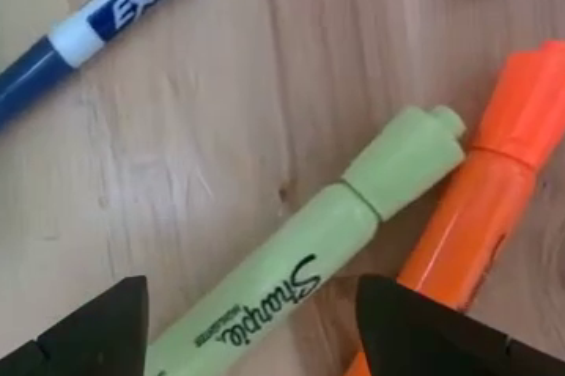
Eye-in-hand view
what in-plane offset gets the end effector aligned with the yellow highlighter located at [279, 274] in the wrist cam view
right: 0.2 inches / up: 0.0 inches

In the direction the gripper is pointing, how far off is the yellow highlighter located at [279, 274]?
about 0.5 inches

